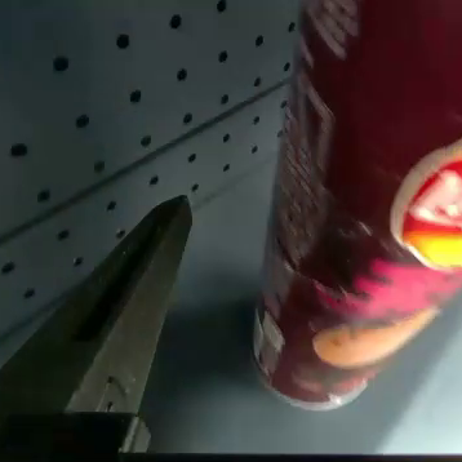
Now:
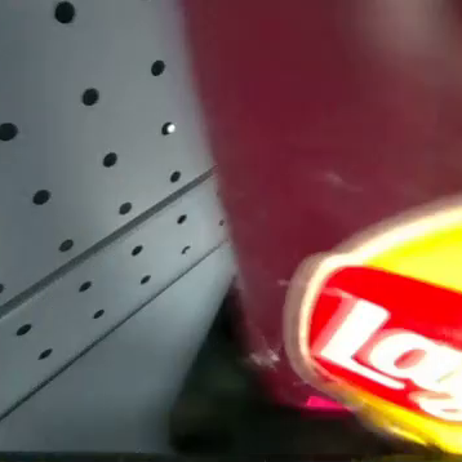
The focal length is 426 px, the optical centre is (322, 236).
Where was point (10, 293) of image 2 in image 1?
[55, 201]
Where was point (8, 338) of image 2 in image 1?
[51, 240]
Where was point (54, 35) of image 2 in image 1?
out of view
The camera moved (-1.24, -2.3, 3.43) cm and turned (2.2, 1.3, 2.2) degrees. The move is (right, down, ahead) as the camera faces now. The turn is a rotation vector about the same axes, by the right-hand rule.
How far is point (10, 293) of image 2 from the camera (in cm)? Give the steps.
Same point in image 1: (55, 201)
Lens distortion: small
Without the rotation = (55, 201) rotated by (-2.2, -1.3, -2.2) degrees = (41, 228)
Disparity in y = 228 - 293 = -65 px
Pixels from centre = 228 - 236 = -8 px
Depth = (focal length × move down - pixels from centre × move ahead) / disparity = (426 × (-2.3) - (-8) × 3.43) / (-65) = (-979.8 - (-27.44)) / (-65) = -952.36 / (-65) = 14.7 cm
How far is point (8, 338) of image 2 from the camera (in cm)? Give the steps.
Same point in image 1: (51, 240)
Lens distortion: too large to triangulate
Depth by eye ≈ 15.1 cm
